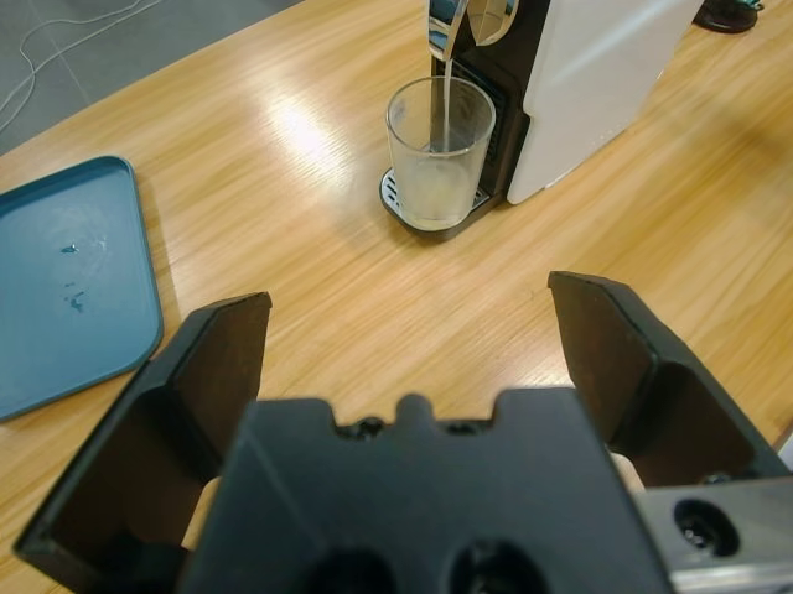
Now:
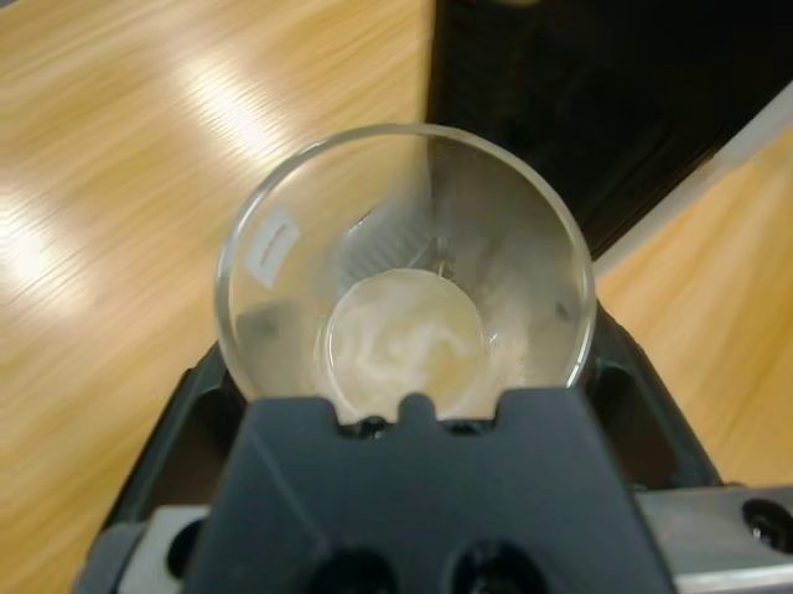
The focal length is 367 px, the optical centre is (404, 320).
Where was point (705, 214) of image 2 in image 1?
[608, 166]
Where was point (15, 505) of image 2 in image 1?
[231, 285]
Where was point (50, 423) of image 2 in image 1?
[247, 253]
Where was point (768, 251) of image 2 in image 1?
[649, 187]
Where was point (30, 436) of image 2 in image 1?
[238, 258]
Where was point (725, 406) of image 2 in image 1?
[597, 264]
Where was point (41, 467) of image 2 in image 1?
[244, 270]
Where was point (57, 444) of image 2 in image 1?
[251, 262]
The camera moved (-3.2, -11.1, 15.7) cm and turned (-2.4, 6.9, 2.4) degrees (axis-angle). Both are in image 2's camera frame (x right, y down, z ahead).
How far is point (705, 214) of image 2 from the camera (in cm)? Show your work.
Same point in image 1: (608, 166)
Lens distortion: small
Without the rotation = (608, 166) rotated by (2.4, -6.9, -2.4) degrees = (550, 150)
Shift in x = 550 - 705 = -155 px
Pixels from centre = 550 - 404 = 146 px
Depth = (focal length · move right - pixels from centre · move ahead) / shift = (367 · (-3.2) - 146 · 15.7) / (-155) = (-1174.4 - 2292.2) / (-155) = -3466.6 / (-155) = 22.4 cm
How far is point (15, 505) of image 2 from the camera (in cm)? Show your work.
Same point in image 1: (231, 285)
Lens distortion: too large to triangulate
Depth by eye ≈ 14.1 cm
